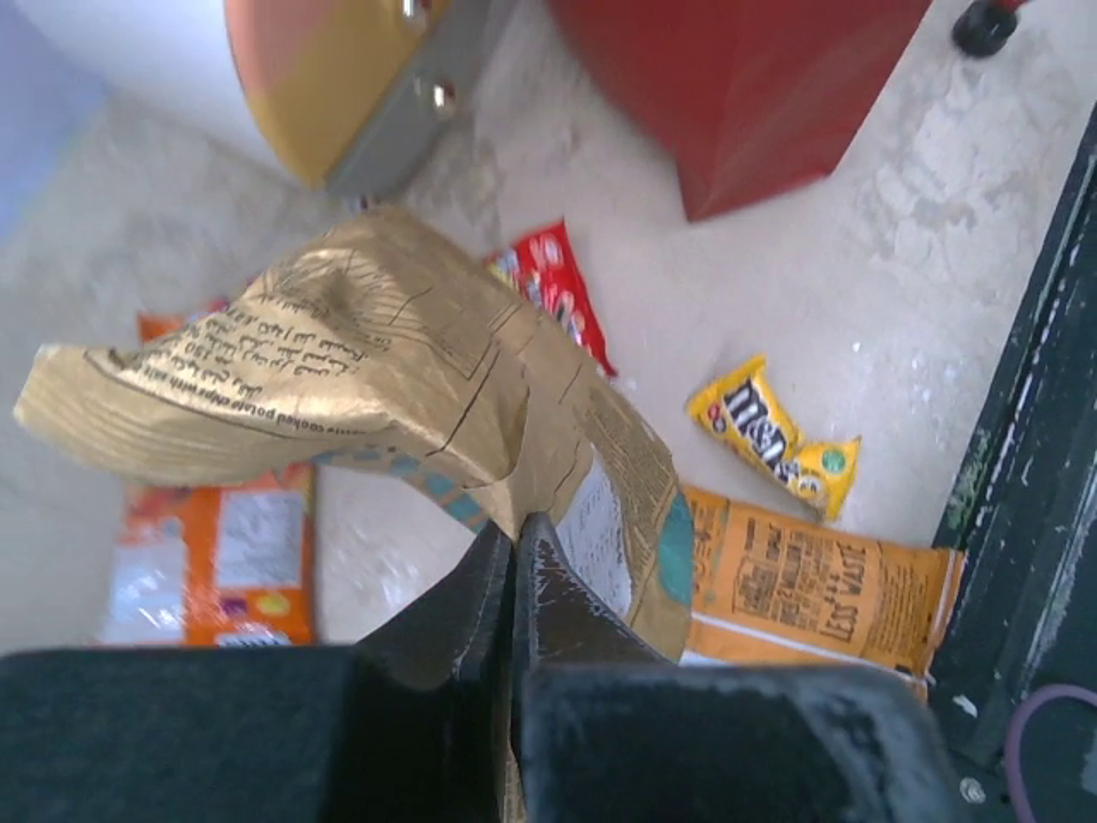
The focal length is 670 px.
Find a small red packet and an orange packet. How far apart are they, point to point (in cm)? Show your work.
Small red packet: pixel (539, 266), depth ~ 45.0 cm
Orange packet: pixel (211, 561), depth ~ 41.2 cm
Difference in the image plane ~ 27.9 cm
Depth difference = 45.0 - 41.2 = 3.8 cm
Distance = sqrt(difference in the image plane**2 + depth difference**2) = sqrt(27.9**2 + 3.8**2) = 28.2 cm
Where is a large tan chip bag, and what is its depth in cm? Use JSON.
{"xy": [374, 352], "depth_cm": 13.4}
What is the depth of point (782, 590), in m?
0.412
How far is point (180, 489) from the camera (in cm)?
43.3
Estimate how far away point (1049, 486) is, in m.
0.454
